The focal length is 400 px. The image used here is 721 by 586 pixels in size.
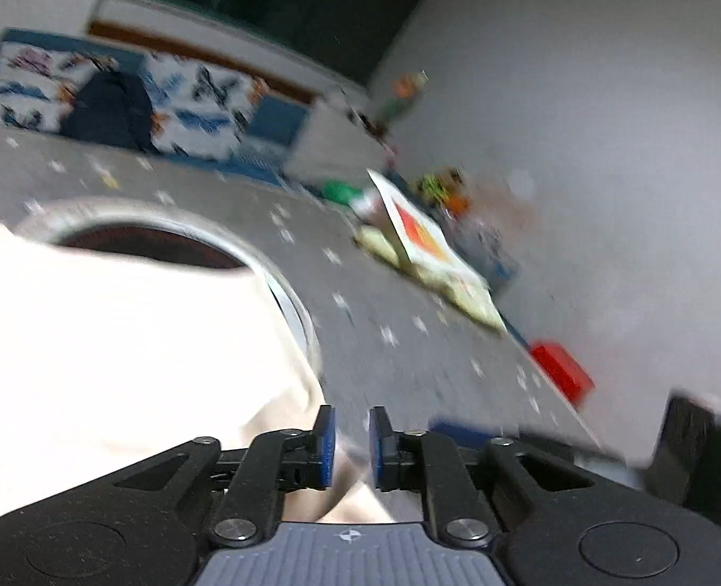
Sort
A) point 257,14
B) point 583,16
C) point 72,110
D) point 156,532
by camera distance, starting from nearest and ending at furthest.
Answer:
point 156,532 < point 72,110 < point 583,16 < point 257,14

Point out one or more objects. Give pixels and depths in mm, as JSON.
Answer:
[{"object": "red block", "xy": [563, 371], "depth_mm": 1277}]

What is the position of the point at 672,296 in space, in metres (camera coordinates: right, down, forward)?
(1.238, -0.009, 1.216)

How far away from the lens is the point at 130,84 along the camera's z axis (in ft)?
3.928

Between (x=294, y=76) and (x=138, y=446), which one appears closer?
(x=138, y=446)

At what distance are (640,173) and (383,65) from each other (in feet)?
6.768

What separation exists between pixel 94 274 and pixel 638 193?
1.835m

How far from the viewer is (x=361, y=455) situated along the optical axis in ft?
0.912

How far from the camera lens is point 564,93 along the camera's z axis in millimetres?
1647

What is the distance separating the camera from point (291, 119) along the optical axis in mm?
1892

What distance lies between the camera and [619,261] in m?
1.410

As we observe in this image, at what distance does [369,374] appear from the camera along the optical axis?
1.214 feet

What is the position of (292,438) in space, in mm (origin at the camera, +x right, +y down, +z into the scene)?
(-18, 39, 101)

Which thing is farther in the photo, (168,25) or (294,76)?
(294,76)

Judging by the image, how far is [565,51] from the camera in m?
1.632

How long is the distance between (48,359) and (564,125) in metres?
2.076

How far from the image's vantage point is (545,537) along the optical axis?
0.169ft

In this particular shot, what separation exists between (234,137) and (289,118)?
1.165 ft
